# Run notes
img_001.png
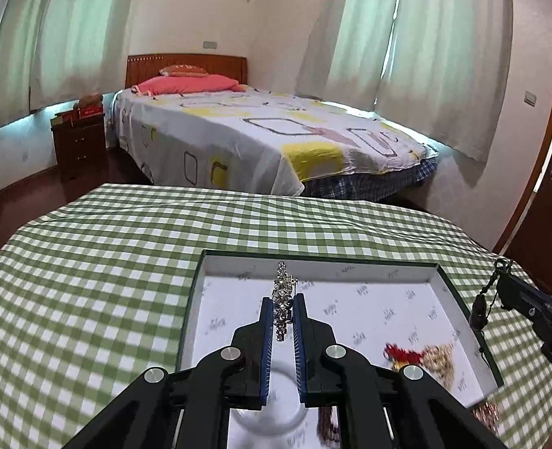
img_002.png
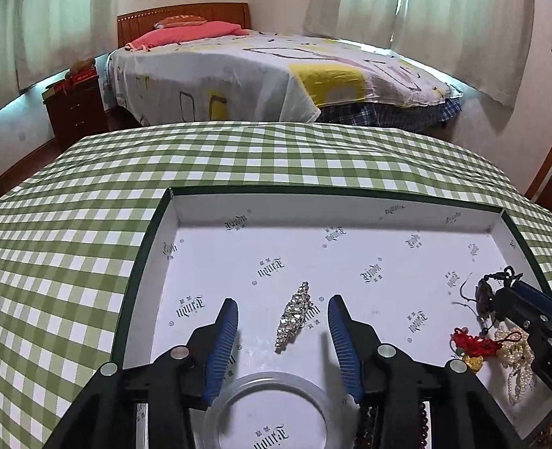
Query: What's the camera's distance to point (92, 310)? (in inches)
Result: 5.2 in
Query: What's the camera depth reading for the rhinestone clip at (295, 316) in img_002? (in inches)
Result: 5.4 in
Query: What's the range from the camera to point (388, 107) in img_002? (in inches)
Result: 24.4 in
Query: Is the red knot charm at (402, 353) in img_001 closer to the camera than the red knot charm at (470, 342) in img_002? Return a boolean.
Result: False
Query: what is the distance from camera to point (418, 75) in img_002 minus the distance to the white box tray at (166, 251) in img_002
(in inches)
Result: 30.4 in
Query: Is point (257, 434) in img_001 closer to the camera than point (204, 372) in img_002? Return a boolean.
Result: False
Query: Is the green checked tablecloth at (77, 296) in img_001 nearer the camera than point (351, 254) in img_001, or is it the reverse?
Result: The green checked tablecloth at (77, 296) in img_001
